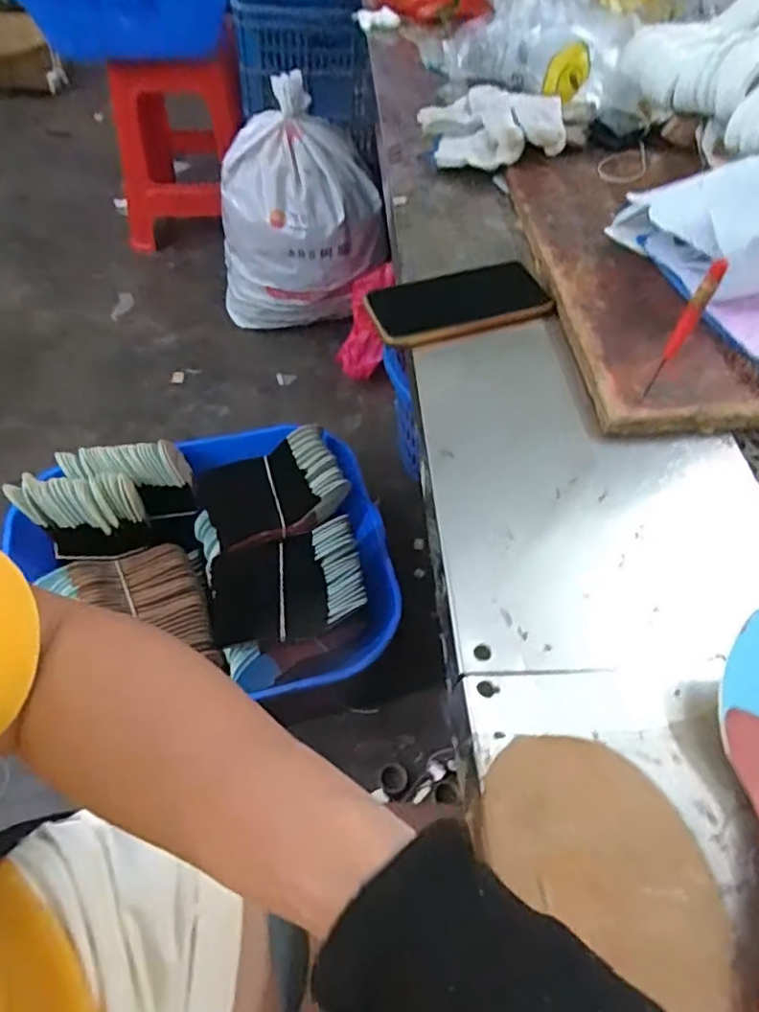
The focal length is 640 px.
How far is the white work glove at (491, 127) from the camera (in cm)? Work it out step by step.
Edges: (425, 134), (560, 99)
Real size ≈ 16.1 cm
Size in the image = sqrt((560 - 425)^2 + (134 - 99)^2) = 139 px
Depth = focal length * real size / size in the image = 640 * 16.1 / 139 = 74.1 cm
